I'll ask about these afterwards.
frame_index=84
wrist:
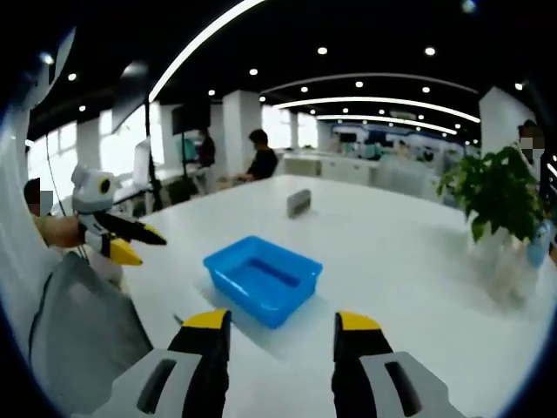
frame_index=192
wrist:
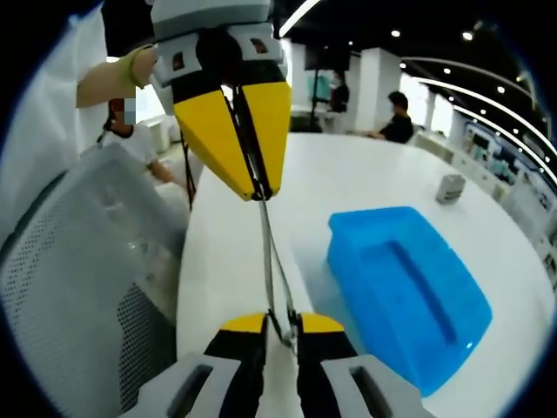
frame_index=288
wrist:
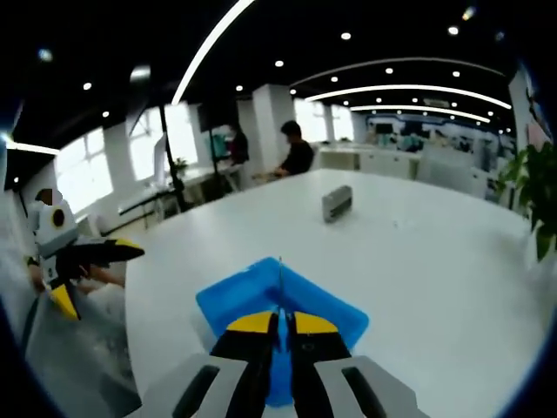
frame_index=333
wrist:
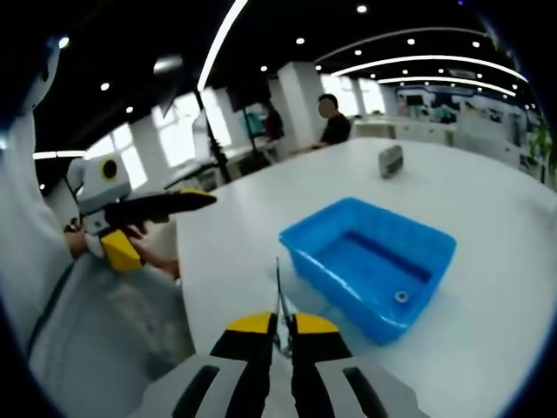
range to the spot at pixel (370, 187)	1.3 ft.
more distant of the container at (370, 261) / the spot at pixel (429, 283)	The container at (370, 261).
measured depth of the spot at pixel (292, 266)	0.8 ft.
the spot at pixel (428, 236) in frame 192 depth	0.5 ft.
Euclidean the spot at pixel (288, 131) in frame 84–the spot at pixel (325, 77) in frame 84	9.3 ft.
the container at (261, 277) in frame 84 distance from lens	1.1 ft.
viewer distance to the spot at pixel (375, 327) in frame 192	0.3 ft.
